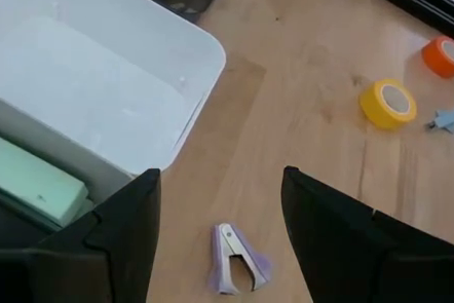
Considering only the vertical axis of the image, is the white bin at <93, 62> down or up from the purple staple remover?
up
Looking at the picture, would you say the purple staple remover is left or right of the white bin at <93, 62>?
right
